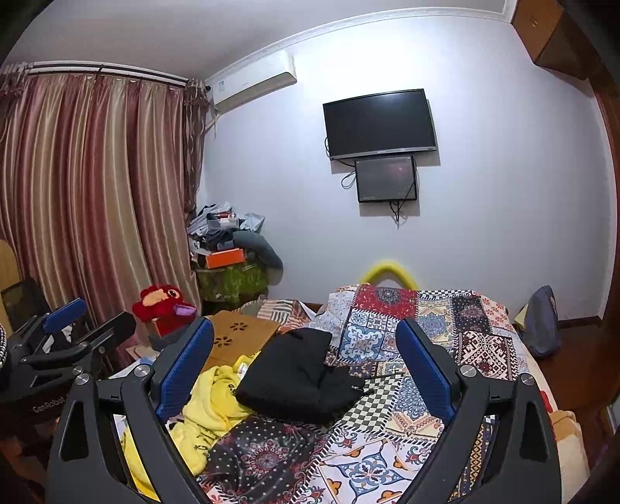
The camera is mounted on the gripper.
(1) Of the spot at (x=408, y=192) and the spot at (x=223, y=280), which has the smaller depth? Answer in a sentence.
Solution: Pretty sure it's the spot at (x=408, y=192).
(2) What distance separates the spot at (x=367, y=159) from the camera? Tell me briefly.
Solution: Maybe 5 feet.
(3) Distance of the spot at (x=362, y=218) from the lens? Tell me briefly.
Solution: Roughly 5 feet.
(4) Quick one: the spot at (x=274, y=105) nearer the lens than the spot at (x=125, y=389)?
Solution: no
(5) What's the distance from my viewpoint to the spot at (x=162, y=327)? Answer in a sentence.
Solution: That's 3 feet.
